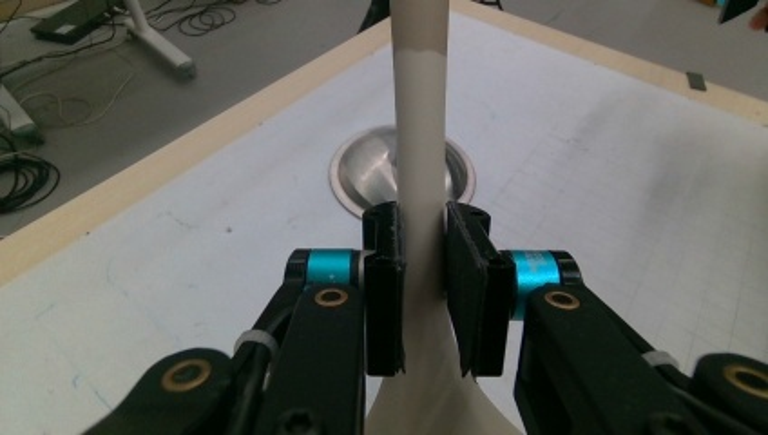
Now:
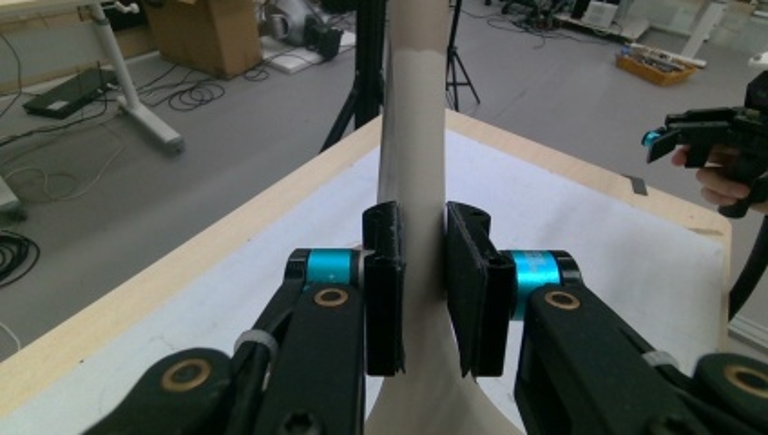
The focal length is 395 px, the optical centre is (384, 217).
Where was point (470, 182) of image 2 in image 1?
[504, 72]
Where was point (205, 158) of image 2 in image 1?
[218, 84]
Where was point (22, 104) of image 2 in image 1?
[29, 28]
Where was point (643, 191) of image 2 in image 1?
[702, 86]
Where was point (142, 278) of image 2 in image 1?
[148, 159]
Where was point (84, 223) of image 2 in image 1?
[100, 148]
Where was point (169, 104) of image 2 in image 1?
[179, 28]
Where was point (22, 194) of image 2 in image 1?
[38, 119]
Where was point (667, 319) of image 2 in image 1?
[726, 209]
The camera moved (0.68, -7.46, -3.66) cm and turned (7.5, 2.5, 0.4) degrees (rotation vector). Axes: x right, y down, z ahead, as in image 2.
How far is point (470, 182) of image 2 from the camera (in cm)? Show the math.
In image 1: (504, 72)
Lens distortion: small
Without the rotation = (504, 72) rotated by (-7.5, -2.5, -0.4) degrees = (480, 129)
Shift in y = 129 − 182 = -53 px
Pixels from centre = 129 − 217 = -88 px
Depth = (focal length × move down − pixels from centre × move ahead) / shift = (395 × (-7.46) − (-88) × (-3.66)) / (-53) = (-2946.7 − 322.08) / (-53) = -3268.78 / (-53) = 61.7 cm
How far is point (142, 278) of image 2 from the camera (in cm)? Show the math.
In image 1: (148, 159)
Lens distortion: small
Without the rotation = (148, 159) rotated by (-7.5, -2.5, -0.4) degrees = (126, 212)
Shift in y = 212 − 278 = -66 px
Pixels from centre = 212 − 217 = -5 px
Depth = (focal length × move down − pixels from centre × move ahead) / shift = (395 × (-7.46) − (-5) × (-3.66)) / (-66) = (-2946.7 − 18.3) / (-66) = -2965 / (-66) = 44.9 cm
